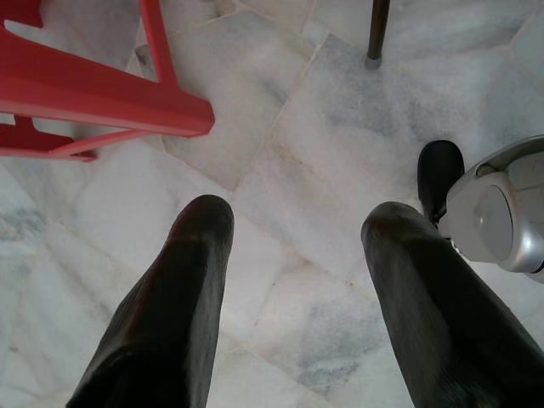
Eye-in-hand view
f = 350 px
What's the camera depth reading for the pale marble floor seen at column 280, row 153, in mm? Leave out the unit.
=> 627
Between the spot at column 134, row 182 and the red chair seen at column 93, row 93, which is nearer the lens?
=> red chair seen at column 93, row 93
which of the spot at column 365, row 343 and the spot at column 386, row 206 does the camera see from farther away
=> spot at column 365, row 343
Estimate the distance between the camera and the spot at column 45, row 303. Answer in mm. Leave out the unit.
=> 869
the spot at column 120, row 246 further than 300 millimetres from cam
=> Yes
